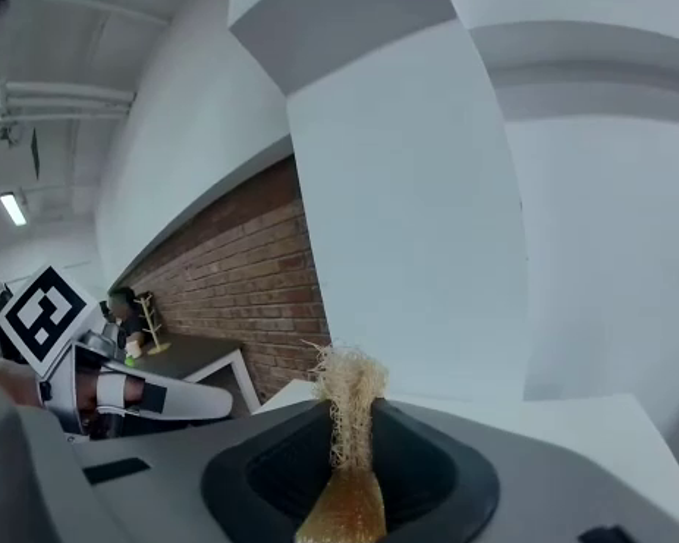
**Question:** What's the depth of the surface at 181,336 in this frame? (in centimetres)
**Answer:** 135.4

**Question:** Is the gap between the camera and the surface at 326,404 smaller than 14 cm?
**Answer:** yes

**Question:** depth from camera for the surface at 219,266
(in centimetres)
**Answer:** 102.3

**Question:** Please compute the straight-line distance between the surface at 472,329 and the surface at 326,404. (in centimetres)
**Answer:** 34.5

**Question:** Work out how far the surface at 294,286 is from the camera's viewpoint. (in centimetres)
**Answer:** 79.7

